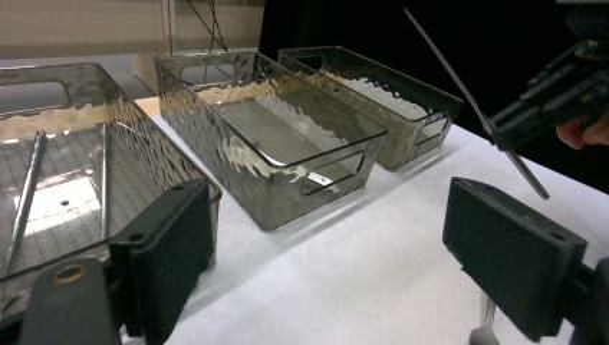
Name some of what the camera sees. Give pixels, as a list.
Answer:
- knife (458, 86)

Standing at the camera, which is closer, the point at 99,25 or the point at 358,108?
the point at 358,108

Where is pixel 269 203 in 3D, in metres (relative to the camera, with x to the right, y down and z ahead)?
(-0.030, 0.026, 0.269)

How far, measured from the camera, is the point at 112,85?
0.32 metres

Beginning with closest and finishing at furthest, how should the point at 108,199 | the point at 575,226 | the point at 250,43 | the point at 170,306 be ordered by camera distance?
1. the point at 170,306
2. the point at 108,199
3. the point at 575,226
4. the point at 250,43

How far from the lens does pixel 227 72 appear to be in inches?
18.27

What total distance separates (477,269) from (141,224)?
0.09m

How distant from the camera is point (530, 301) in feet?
0.22

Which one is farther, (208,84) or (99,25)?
(99,25)

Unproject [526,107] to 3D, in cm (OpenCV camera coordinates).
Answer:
(20.0, -5.9, 27.8)

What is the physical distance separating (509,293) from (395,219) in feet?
0.89

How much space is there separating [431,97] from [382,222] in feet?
0.89

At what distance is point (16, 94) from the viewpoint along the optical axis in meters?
0.33

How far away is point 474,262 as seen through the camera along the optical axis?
8.4 centimetres

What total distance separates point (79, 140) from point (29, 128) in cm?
4.7

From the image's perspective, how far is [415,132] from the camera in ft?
1.27

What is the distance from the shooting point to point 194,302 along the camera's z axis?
22.4 cm

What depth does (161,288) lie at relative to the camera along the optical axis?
0.222 feet
